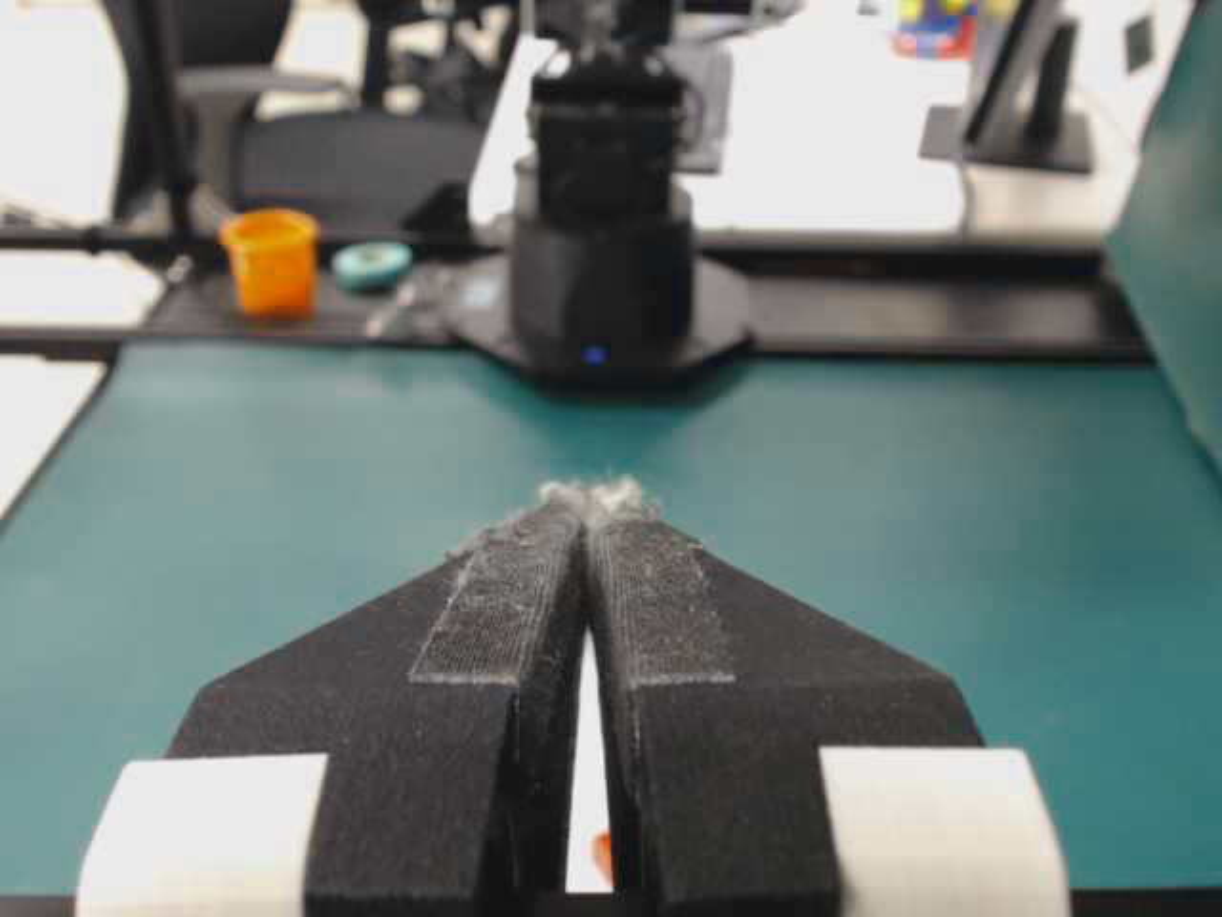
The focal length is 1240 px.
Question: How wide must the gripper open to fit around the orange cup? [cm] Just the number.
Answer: 5.6

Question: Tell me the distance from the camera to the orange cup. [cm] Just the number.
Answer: 82.5

